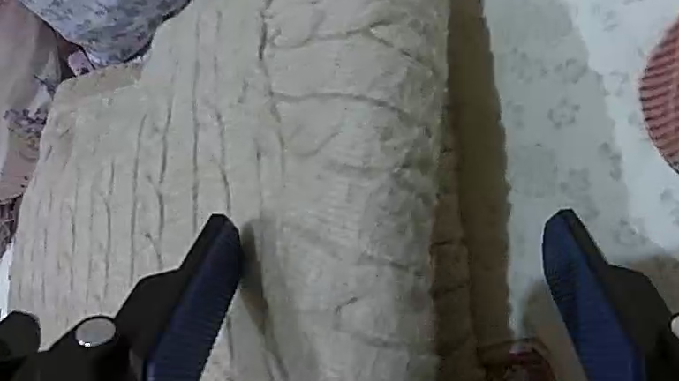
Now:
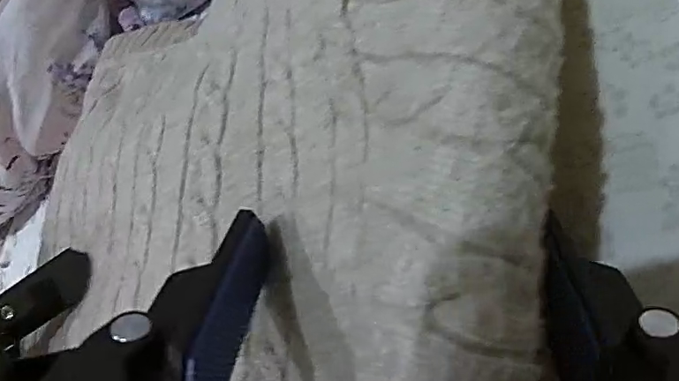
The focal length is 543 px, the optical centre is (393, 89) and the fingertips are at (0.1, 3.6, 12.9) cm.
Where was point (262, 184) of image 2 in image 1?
[198, 216]
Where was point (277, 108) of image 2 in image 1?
[210, 147]
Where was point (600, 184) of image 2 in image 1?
[506, 193]
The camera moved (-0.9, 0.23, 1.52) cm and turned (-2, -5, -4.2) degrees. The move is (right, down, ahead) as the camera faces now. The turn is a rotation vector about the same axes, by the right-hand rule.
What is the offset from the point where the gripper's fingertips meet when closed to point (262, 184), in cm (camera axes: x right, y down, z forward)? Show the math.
Same point in image 1: (198, 216)
Lens distortion: too large to triangulate
Estimated depth ≈ 12.9 cm
Right of the camera = (x − centre x) × depth ÷ focal length = (262 − 393) × 12.9 ÷ 543 = -3.1 cm
Down from the camera = (y − centre y) × depth ÷ focal length = (184 − 89) × 12.9 ÷ 543 = 2.3 cm
From the fingertips = (right, down, depth) − fingertips = (-3.1, 2.3, 12.9) − (0.1, 3.6, 12.9) = (-3.2, -1.3, 0.0) cm
Between the fingers? maybe
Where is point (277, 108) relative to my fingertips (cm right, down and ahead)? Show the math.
Same point in image 1: (210, 147)
Lens distortion: too large to triangulate
Estimated depth ≈ 13.7 cm
Right of the camera = (x − centre x) × depth ÷ focal length = (277 − 393) × 13.7 ÷ 543 = -2.9 cm
Down from the camera = (y − centre y) × depth ÷ focal length = (108 − 89) × 13.7 ÷ 543 = 0.5 cm
From the fingertips = (right, down, depth) − fingertips = (-2.9, 0.5, 13.7) − (0.1, 3.6, 12.9) = (-3.0, -3.1, 0.8) cm
Between the fingers? no
